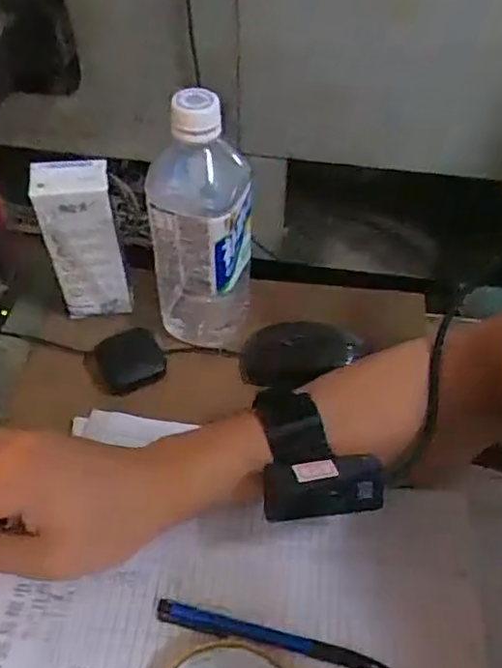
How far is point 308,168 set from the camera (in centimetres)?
125.2

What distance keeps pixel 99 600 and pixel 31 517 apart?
7.1 cm

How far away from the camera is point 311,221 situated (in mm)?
1383

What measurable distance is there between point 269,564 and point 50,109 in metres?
1.145

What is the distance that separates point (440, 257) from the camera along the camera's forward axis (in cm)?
142.2

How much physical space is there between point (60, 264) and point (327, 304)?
0.230m

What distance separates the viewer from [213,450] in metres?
0.378

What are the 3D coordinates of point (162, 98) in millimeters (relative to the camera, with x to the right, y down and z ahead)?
(-186, -497, 1367)

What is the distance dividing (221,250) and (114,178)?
1.075 m

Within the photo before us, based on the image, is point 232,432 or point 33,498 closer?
point 33,498

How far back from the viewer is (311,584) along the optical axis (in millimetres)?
384

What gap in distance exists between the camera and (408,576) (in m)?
0.390

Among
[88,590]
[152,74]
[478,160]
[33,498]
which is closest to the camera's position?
[33,498]

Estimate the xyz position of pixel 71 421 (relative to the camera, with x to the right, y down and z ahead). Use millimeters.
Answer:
(-135, 66, 474)

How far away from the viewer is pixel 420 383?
1.342 feet

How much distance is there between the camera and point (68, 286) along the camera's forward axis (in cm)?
51.4

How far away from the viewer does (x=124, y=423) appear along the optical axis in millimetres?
473

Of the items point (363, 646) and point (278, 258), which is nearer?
point (363, 646)

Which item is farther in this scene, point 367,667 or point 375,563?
point 375,563

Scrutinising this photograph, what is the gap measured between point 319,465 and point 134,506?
108 millimetres

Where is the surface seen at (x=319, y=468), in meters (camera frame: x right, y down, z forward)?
(0.040, 0.078, 0.360)

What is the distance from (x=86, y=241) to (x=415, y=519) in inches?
12.35

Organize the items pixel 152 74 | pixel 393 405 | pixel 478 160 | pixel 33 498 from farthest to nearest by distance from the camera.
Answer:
pixel 152 74
pixel 478 160
pixel 393 405
pixel 33 498
